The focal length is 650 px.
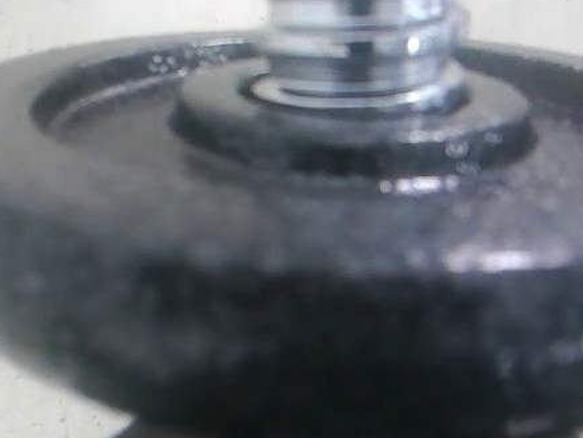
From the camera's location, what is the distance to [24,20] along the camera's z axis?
19.3 centimetres

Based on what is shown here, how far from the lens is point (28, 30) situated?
19.3 cm

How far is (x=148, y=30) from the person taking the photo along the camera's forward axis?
19.2cm

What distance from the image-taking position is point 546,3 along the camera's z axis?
0.205 m

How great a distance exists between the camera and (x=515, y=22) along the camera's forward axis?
0.670 feet

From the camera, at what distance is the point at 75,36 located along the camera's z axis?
0.193 m

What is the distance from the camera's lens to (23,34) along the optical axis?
0.633 feet

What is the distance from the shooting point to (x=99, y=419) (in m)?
0.189

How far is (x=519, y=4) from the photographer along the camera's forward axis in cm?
20.4
